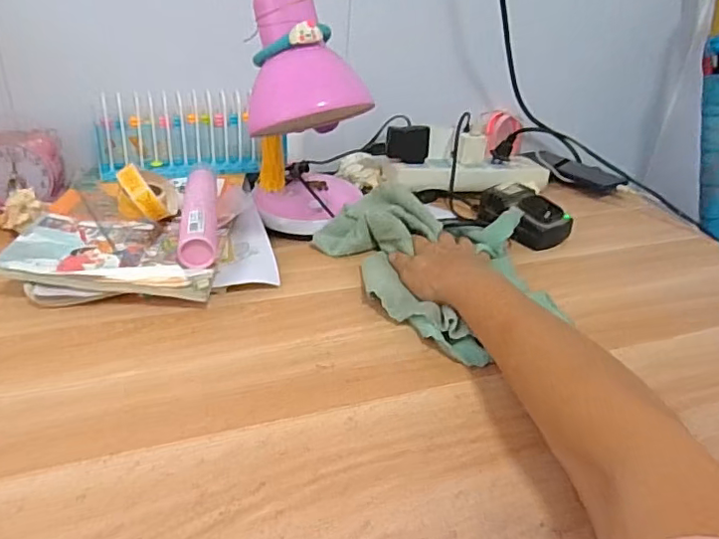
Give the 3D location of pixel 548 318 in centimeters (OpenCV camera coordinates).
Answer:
(13.9, 3.6, 41.3)

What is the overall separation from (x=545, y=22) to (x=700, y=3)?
36.4cm

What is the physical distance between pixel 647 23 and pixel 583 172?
1.316 ft

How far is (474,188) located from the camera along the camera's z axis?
742 mm

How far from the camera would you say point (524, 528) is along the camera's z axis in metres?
0.346

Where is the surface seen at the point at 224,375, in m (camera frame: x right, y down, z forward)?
(-0.106, 0.083, 0.439)

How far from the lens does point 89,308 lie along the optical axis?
0.502m

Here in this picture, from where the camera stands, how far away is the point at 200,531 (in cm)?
32.9

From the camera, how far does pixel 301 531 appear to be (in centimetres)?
33.4

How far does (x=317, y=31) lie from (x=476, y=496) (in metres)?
0.373

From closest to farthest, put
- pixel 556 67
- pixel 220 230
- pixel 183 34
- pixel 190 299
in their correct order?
pixel 190 299 < pixel 220 230 < pixel 183 34 < pixel 556 67

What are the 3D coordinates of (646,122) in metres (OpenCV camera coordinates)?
(0.519, -0.265, 1.008)

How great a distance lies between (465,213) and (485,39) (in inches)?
9.84

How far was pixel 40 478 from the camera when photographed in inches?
13.83

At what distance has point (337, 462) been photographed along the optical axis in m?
0.379

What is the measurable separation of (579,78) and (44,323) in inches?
42.54

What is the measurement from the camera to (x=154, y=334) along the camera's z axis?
0.475 m

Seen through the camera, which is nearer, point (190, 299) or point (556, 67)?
point (190, 299)

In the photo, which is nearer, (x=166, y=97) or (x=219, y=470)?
(x=219, y=470)

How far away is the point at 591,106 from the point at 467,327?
0.847 meters

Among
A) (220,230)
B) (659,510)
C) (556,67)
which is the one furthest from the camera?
(556,67)

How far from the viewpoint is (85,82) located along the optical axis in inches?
25.30

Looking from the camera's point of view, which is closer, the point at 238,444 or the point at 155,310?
the point at 238,444
